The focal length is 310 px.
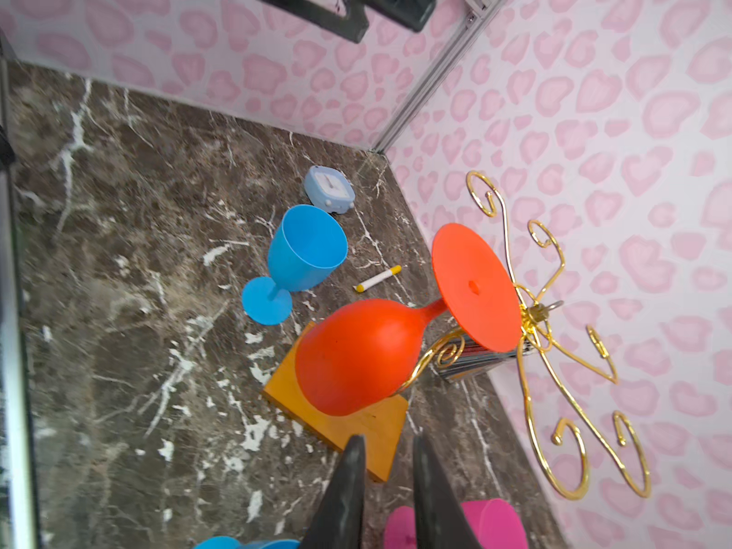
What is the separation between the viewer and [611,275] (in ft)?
1.81

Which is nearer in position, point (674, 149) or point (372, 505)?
point (372, 505)

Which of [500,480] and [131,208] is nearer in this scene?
[131,208]

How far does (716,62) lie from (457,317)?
2.190 feet

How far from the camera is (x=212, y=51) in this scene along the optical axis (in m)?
0.58

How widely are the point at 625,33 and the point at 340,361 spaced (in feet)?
2.38

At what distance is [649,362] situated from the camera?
20.48 inches

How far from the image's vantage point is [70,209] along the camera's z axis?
392mm

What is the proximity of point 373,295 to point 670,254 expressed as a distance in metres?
0.53

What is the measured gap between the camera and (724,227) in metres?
0.45

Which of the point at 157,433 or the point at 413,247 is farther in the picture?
the point at 413,247

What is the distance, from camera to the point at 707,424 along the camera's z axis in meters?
0.47

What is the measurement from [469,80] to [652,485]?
34.38 inches

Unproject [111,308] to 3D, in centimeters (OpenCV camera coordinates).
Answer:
(-28.5, 3.5, 37.0)

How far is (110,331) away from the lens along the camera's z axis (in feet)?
1.18

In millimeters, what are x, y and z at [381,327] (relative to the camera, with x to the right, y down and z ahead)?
(12, 35, 214)

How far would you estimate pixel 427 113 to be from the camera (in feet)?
2.68
